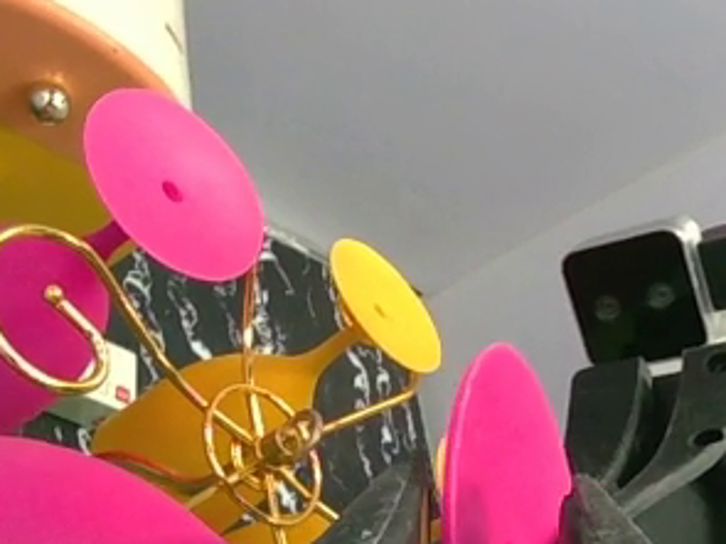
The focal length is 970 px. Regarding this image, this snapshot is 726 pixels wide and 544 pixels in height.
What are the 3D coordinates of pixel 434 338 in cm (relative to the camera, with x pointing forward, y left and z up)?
(47.2, -3.6, -3.3)

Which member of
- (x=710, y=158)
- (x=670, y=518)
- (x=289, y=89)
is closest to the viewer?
(x=670, y=518)

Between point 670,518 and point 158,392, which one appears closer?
point 670,518

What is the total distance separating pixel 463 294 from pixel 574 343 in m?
0.19

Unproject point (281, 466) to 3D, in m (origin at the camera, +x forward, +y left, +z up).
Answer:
(0.354, 0.029, -0.071)

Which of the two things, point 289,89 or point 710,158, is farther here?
point 710,158

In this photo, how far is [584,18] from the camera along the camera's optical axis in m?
0.88

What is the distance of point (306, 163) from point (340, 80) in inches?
4.45

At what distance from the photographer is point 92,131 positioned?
33.8 centimetres

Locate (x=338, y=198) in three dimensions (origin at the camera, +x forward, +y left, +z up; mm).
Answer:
(1048, 23, 76)

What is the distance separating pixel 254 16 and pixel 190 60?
2.82 inches

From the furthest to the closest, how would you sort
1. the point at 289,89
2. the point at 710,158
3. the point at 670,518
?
the point at 710,158 → the point at 289,89 → the point at 670,518

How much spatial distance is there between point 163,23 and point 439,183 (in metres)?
0.50

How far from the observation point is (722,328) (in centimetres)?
28.1

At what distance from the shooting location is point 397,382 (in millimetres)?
1073

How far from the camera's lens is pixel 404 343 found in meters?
0.45

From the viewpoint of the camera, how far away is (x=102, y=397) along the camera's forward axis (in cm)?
69.8

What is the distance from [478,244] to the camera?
1.15 metres

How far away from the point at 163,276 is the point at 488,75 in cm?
35.3

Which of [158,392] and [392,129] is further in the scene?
[392,129]

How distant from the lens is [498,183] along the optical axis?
3.477 ft

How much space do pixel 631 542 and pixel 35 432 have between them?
2.082 feet

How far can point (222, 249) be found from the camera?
1.169ft
